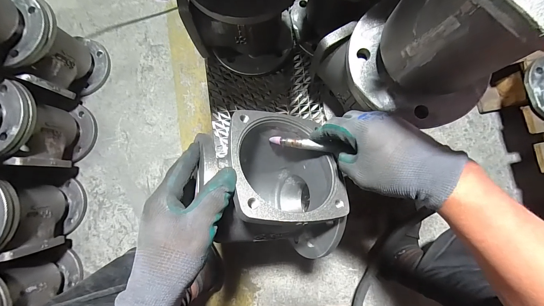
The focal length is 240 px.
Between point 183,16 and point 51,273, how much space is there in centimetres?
79.8

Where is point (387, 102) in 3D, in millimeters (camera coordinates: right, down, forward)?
(149, -65, 313)

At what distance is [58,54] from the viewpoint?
654 millimetres

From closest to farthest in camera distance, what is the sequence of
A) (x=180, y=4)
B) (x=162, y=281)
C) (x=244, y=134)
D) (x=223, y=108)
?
(x=162, y=281) → (x=244, y=134) → (x=180, y=4) → (x=223, y=108)

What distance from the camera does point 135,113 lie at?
30.16 inches

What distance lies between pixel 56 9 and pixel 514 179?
156.3cm

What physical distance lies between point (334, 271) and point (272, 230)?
46.7cm

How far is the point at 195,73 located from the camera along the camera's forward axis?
0.77 meters

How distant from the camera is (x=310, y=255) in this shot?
387mm

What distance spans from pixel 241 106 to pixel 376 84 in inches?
11.78

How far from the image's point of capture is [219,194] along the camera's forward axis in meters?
0.24

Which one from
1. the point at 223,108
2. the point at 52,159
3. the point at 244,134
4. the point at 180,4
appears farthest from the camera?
the point at 52,159

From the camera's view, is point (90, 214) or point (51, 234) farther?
point (90, 214)

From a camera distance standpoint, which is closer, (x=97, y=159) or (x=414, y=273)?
(x=414, y=273)

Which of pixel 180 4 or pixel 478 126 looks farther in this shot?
pixel 478 126

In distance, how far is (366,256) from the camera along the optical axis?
0.70 meters

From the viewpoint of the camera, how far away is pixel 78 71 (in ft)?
2.40

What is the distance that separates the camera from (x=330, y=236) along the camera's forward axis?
1.140ft

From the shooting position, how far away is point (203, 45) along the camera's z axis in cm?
43.6

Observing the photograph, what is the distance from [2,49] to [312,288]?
0.94 metres

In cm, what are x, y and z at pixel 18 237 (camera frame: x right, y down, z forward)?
(-59.8, 19.8, 57.6)

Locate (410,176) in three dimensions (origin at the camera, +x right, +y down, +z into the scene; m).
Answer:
(0.134, 0.022, 0.235)

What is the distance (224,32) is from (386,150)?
0.33 meters
